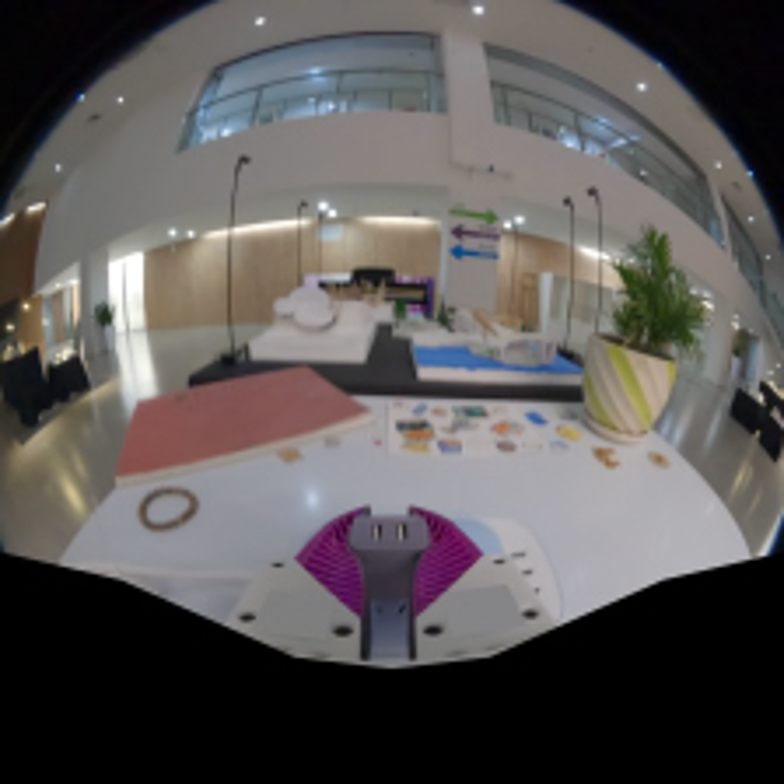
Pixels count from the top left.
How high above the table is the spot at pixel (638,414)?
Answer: About 6.5 centimeters
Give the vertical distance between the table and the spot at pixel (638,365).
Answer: About 13.8 centimeters
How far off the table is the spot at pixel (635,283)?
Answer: About 25.7 centimeters
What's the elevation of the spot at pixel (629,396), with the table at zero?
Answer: About 9.1 centimeters
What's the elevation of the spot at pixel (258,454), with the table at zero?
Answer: About 0.0 centimeters
